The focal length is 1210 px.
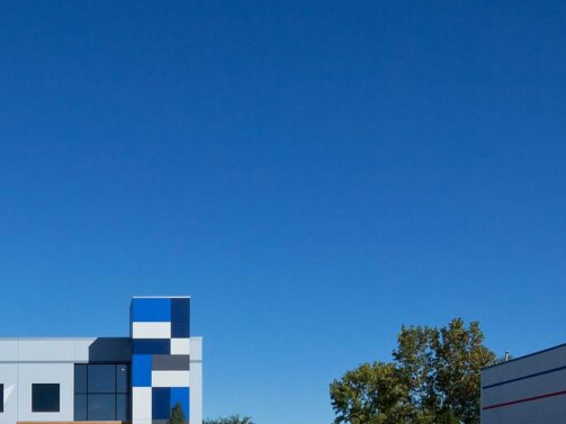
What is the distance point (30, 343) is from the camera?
2797 inches

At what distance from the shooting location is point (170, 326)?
70.8 meters

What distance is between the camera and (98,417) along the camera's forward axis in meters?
71.3

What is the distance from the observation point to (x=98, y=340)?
72.0 metres

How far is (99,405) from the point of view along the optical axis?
7144 cm

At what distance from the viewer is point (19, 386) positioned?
231ft

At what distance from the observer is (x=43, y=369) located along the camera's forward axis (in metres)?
71.0

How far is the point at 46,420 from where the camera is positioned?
7049cm

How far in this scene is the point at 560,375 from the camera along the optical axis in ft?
252
